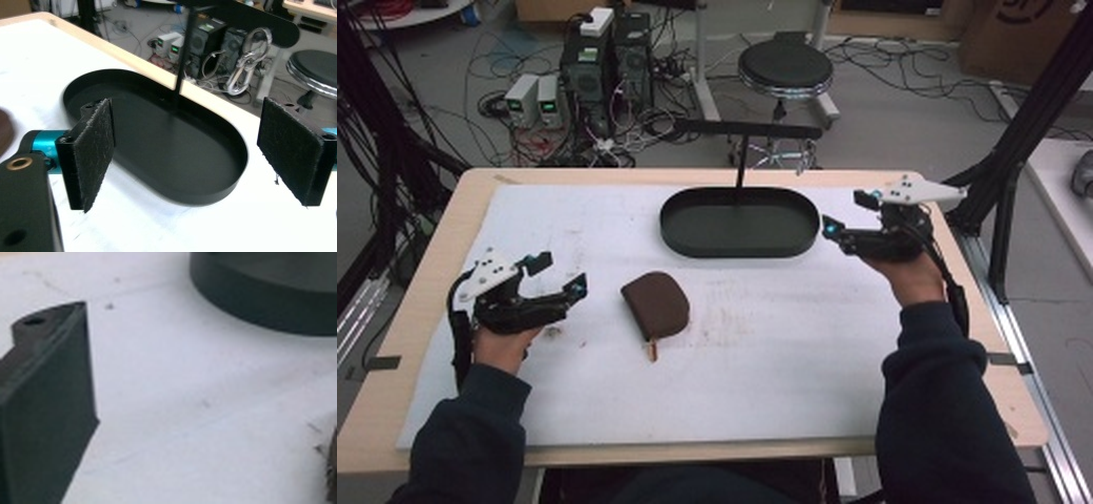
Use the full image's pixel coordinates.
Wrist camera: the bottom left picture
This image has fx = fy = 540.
* **point (151, 275) z-depth:** 36 centimeters
* **point (215, 340) → point (246, 285) length:** 4 centimeters
* **depth at point (328, 288):** 36 centimeters
* **depth reading for point (213, 418):** 25 centimeters
